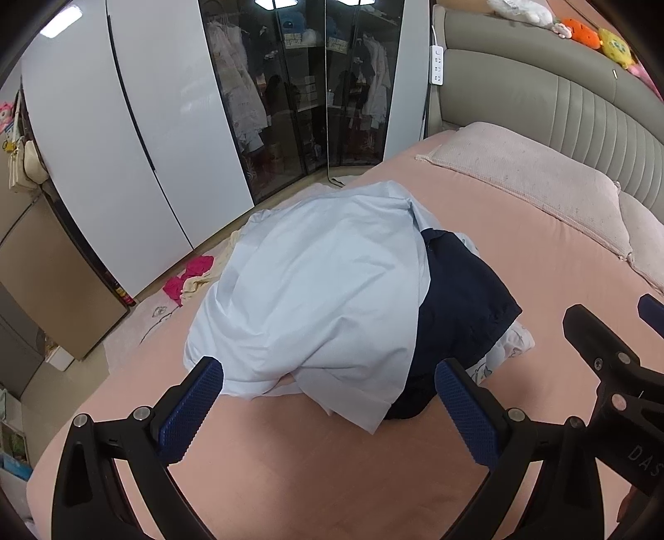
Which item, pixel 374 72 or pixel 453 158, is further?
pixel 374 72

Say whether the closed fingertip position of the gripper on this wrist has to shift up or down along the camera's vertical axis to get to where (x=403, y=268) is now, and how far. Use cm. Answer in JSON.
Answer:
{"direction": "up", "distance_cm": 5.1}

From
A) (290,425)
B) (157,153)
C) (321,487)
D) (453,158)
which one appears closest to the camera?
(321,487)

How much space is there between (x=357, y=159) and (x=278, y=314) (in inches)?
61.61

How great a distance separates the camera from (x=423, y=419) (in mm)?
234

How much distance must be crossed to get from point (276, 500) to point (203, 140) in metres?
1.14

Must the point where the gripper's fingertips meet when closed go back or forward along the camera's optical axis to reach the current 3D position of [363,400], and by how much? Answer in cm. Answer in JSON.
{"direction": "forward", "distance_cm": 9.4}

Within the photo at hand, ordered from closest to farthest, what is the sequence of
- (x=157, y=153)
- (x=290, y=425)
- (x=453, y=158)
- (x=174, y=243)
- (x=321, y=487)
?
1. (x=321, y=487)
2. (x=290, y=425)
3. (x=453, y=158)
4. (x=157, y=153)
5. (x=174, y=243)

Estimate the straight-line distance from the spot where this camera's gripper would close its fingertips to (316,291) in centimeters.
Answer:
13.6

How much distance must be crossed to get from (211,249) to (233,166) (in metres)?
0.41

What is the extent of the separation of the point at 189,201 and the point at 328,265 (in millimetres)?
955

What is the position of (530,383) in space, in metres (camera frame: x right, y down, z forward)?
(0.254, 0.126, 0.226)

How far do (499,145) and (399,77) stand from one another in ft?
3.73

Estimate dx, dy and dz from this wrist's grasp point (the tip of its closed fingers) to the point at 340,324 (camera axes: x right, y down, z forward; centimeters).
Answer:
(1.2, 0.4, 10.6)

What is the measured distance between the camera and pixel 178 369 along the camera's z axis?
30.7cm

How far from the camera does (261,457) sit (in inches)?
8.86

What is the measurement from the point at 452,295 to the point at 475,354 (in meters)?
0.07

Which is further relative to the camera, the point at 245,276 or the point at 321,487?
the point at 245,276

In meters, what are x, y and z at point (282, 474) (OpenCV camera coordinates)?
(-0.047, 0.202, 0.211)

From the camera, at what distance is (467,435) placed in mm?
71

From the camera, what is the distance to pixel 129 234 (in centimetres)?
79.1

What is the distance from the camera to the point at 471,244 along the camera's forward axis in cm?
34.1

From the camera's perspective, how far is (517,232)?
1.321ft

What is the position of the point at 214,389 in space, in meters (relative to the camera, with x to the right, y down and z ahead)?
(-0.049, 0.046, 0.096)

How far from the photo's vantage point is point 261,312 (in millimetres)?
281

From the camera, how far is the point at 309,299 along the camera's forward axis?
26.3 cm
